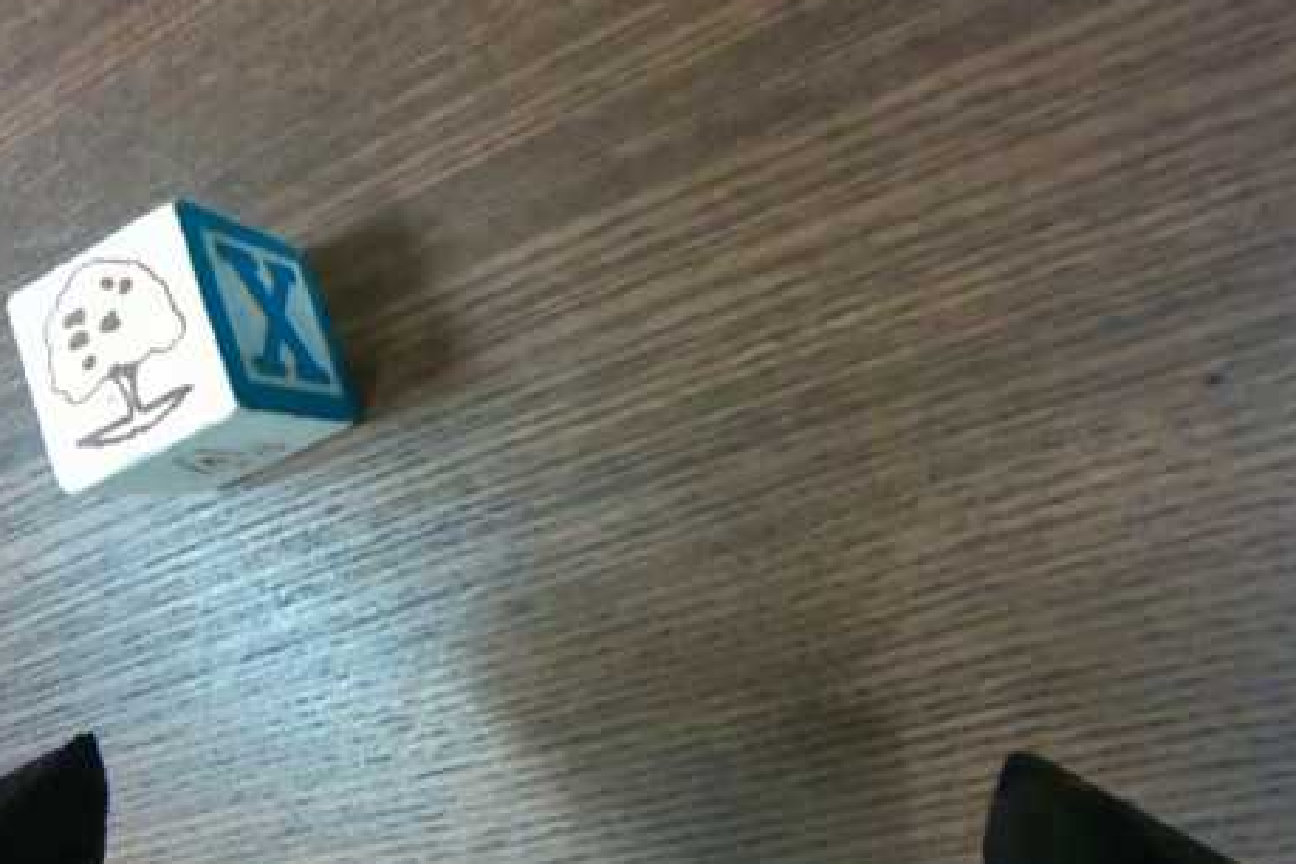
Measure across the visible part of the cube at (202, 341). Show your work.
Physical span: about 4.2 cm
Edges: (33, 398), (319, 303)
Span in pixels = sqrt((319 - 33)^2 + (398 - 303)^2) = 301 px
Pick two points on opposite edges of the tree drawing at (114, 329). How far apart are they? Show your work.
Physical span: about 2.3 cm
Edges: (105, 262), (130, 438)
Span in pixels = sqrt((130 - 105)^2 + (438 - 262)^2) = 178 px
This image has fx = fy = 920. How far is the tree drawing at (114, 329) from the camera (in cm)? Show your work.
Depth = focal length * physical span / span in pixels = 920 * 2.3 / 178 = 11.9 cm
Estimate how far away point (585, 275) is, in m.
0.131
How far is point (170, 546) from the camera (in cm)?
15.3
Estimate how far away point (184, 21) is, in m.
0.154
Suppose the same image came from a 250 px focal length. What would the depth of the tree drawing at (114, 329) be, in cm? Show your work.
Depth = focal length * physical span / span in pixels = 250 * 2.3 / 178 = 3.2 cm
